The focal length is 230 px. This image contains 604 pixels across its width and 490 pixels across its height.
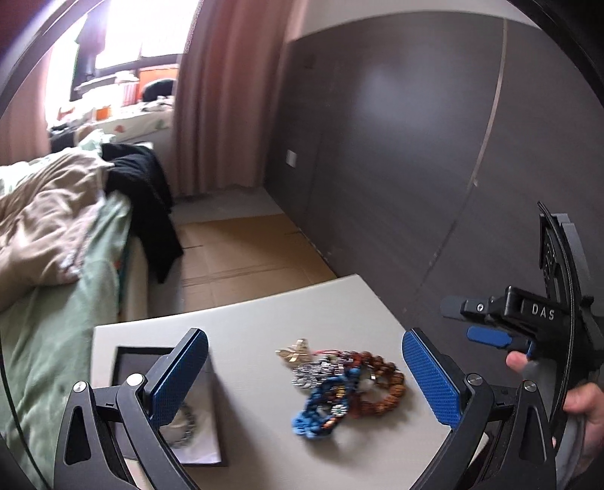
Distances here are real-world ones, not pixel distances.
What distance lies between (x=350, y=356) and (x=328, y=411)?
0.223ft

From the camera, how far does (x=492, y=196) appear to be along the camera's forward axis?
0.402 meters

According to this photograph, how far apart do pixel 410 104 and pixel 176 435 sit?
0.871m

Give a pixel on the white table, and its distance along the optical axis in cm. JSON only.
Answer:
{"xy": [264, 317], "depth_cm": 30.2}

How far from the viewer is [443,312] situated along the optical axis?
0.518 ft

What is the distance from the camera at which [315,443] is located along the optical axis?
0.183m

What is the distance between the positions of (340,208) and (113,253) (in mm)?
837

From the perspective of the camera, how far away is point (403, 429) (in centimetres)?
19.8

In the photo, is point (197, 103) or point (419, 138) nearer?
point (419, 138)

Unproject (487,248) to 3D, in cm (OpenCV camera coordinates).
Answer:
(45.2, -3.3, 43.9)

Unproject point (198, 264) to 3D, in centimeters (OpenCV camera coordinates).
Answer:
(-47.7, 1.2, 97.6)

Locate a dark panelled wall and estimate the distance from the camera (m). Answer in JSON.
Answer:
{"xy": [415, 151], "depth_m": 0.575}

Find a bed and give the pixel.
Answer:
(57, 302)

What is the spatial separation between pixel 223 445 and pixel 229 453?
0.035 feet

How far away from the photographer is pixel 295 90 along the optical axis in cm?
108.3

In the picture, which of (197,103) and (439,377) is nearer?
(439,377)

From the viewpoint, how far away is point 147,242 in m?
0.717

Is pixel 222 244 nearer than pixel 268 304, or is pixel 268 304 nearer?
pixel 268 304

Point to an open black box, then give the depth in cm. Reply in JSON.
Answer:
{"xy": [204, 449], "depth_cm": 14.3}

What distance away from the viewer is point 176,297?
81.1 cm

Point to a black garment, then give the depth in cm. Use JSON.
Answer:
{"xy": [151, 211], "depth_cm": 69.4}

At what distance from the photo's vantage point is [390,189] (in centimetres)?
69.5

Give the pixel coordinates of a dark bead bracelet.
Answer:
(185,418)
